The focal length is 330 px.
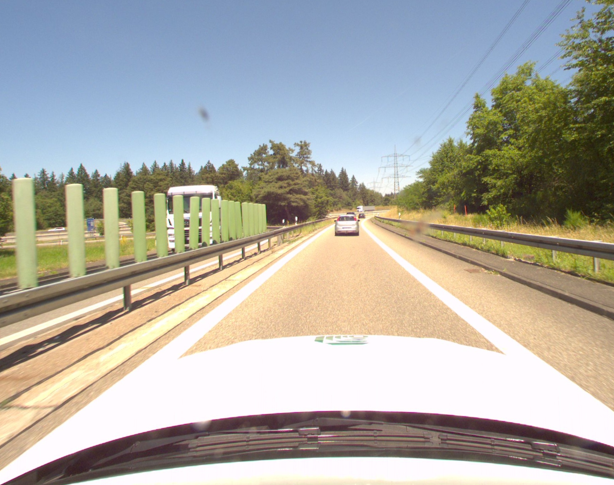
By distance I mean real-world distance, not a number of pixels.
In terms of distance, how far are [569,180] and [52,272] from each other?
22.4 meters

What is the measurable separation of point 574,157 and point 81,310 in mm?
19782

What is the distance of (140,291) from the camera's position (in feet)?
24.2

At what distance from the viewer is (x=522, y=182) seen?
25513 mm

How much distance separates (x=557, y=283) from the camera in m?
5.95

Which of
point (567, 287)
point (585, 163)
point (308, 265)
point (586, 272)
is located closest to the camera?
point (567, 287)

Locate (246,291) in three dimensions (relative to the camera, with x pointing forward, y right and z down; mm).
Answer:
(6672, -1151, 928)

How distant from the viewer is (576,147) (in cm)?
1538

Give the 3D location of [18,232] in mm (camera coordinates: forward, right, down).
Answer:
(3985, -3182, -133)

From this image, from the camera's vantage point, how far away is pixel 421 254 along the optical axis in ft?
38.0

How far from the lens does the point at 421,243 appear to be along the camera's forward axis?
616 inches

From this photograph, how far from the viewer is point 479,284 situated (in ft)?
21.6

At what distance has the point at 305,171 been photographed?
64.5m

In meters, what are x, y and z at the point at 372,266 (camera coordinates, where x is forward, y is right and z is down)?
(9.34, 1.91, 0.65)

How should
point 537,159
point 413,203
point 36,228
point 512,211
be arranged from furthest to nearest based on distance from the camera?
point 413,203, point 512,211, point 537,159, point 36,228

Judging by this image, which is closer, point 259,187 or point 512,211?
point 512,211

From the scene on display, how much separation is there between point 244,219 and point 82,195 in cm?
734

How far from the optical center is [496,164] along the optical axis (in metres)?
24.4

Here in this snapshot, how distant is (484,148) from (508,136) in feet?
6.66

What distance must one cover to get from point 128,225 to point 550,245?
8629 mm

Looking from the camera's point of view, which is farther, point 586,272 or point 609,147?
point 609,147

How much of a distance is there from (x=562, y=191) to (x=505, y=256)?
589 inches

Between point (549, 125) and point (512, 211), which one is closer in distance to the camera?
point (549, 125)
